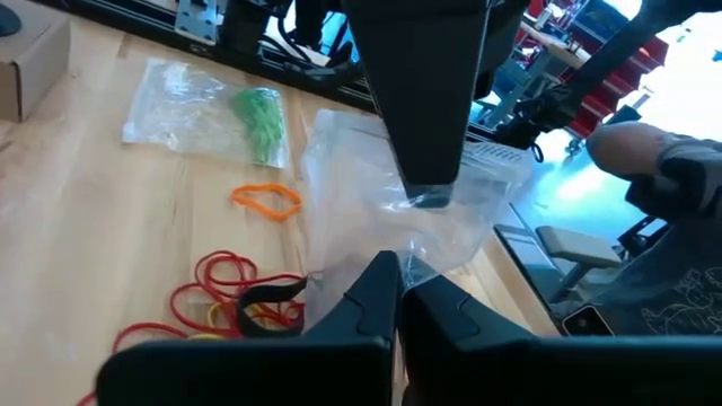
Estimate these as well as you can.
[request] Compare the depth of the spot at (282, 68) and the spot at (464, 97). Which is farther?
[reply] spot at (282, 68)
[request] Is it the case that the spot at (146, 111) lies farther from the camera than the spot at (138, 257)?
[reply] Yes
[request] Estimate how far from the lens the spot at (112, 99) is. In mm, please. Digits only.
[reply] 352
[request] how far behind the spot at (91, 183), depth-wise, is the spot at (202, 160)? In mm, please. Digits only.
[reply] 74
[request] Estimate how far the spot at (146, 111) lies from the spot at (202, 160) in the physical scene. In mm, please. Digits only.
[reply] 82
[request] Now find how far the spot at (112, 99) is from the spot at (91, 183). In mm, please. Digits only.
[reply] 120
